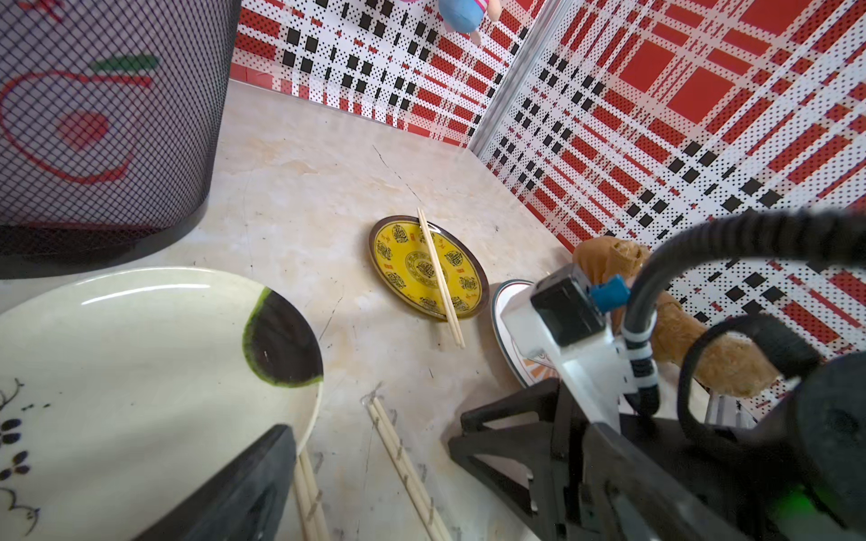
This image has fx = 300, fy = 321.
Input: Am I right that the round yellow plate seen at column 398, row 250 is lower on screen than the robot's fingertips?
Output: no
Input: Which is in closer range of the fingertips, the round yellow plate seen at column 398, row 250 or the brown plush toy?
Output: the round yellow plate
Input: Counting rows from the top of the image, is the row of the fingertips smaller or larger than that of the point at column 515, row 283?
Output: larger
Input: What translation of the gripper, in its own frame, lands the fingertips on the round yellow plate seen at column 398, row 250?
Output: left 45 mm, down 54 mm, forward 258 mm
